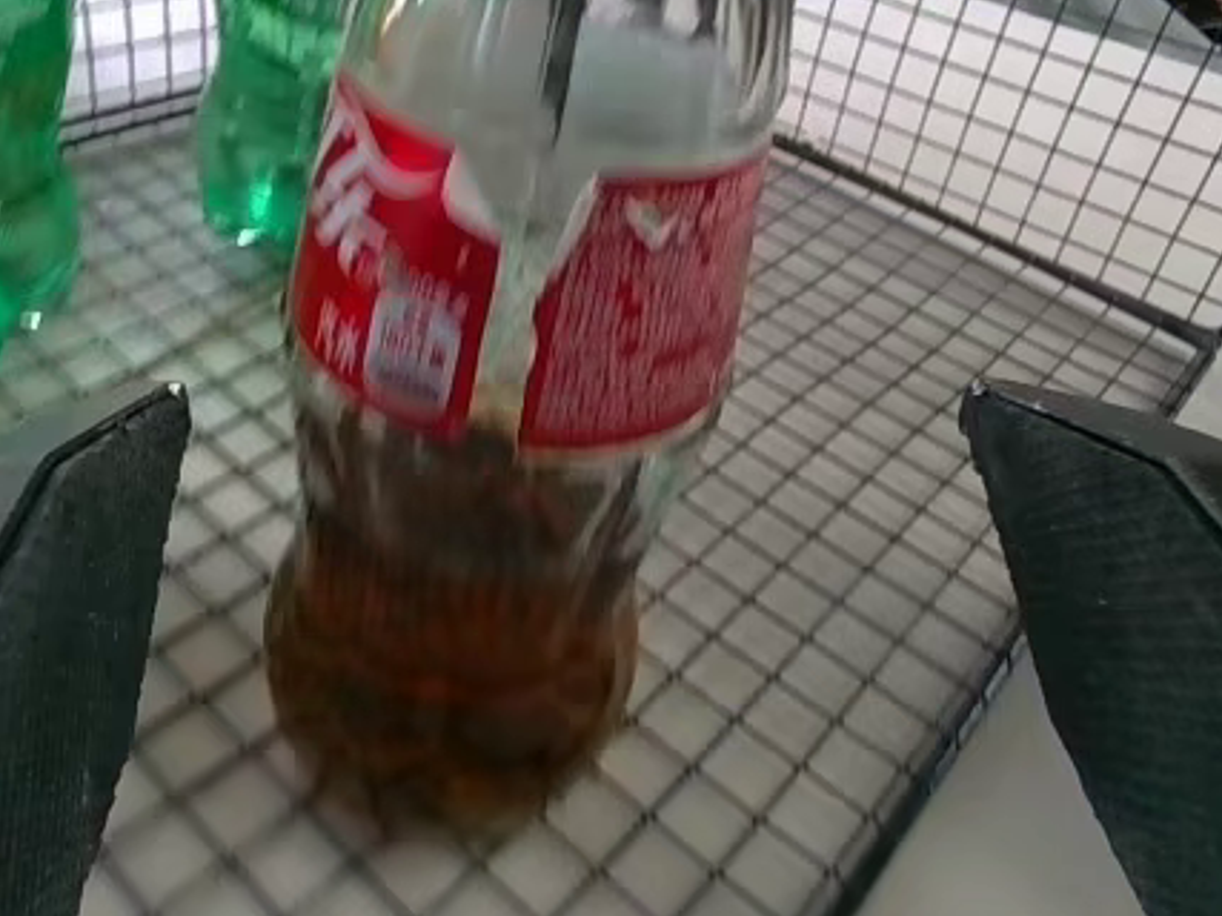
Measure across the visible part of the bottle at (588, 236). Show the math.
Physical size ≈ 4.9 cm
Edge pixels: (311, 182), (747, 267)
Size in pixels = √((747 − 311)² + (267 − 182)²) = 444 px
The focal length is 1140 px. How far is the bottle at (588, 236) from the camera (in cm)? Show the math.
Distance = focal length × physical size / size in pixels = 1140 × 4.9 / 444 = 12.6 cm
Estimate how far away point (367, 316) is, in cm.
12.2
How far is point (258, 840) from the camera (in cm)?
16.0
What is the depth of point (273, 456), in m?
0.224
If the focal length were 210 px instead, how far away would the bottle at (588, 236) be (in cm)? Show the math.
Distance = focal length × physical size / size in pixels = 210 × 4.9 / 444 = 2.3 cm
